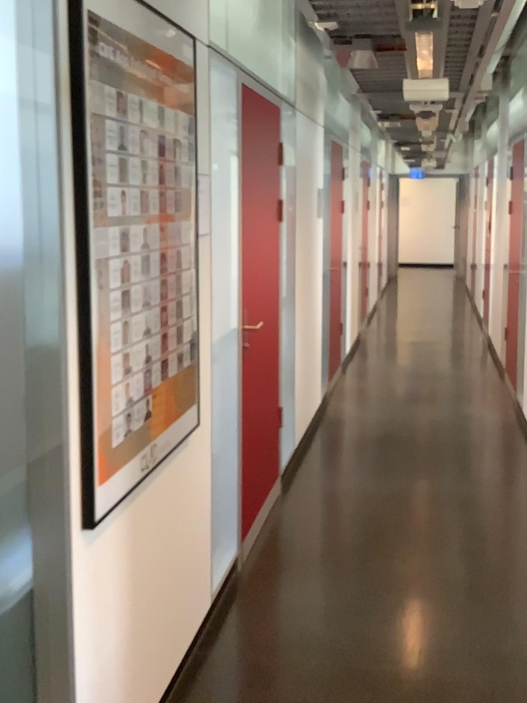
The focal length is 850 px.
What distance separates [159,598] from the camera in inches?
103

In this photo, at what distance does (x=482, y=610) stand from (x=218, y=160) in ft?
6.66

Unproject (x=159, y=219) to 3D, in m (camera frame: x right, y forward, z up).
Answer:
(-0.30, 2.42, 0.38)

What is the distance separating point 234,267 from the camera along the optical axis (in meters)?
3.60

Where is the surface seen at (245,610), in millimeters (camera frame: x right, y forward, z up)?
(-66, 3408, -1008)

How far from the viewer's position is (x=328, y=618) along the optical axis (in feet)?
10.9

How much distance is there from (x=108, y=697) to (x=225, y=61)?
217 cm

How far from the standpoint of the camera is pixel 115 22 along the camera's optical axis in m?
2.07

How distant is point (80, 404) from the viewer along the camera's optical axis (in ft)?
6.64

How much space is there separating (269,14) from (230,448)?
1.99 m

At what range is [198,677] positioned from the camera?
9.69ft

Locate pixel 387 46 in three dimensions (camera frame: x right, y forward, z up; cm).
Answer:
(59, 392, 145)

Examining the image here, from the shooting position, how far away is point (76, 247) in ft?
6.43

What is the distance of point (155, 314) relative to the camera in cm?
243

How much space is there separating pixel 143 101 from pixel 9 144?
528 mm

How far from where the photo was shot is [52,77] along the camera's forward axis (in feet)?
6.06

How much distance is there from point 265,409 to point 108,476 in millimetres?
2249
